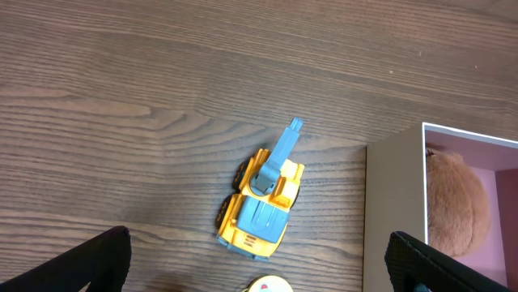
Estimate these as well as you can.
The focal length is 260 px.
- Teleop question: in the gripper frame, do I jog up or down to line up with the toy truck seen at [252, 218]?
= down
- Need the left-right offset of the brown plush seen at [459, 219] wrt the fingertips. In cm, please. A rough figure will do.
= 19 right
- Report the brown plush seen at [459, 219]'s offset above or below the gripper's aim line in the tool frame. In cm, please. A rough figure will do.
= 10 down
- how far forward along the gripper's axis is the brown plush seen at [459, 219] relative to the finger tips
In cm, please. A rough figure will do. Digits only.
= 12
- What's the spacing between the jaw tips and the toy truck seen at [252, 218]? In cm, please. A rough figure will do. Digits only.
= 12
